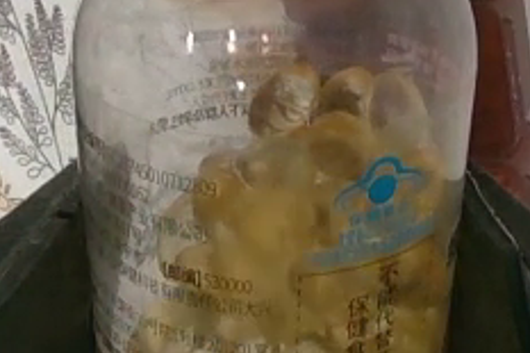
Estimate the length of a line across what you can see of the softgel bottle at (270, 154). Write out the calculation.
True size ≈ 4.7 cm
Edges: (80, 154), (465, 154)
Apparent size = 465 − 80 = 385 px
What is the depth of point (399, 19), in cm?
10.0
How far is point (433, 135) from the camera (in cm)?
10.5
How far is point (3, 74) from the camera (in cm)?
22.9
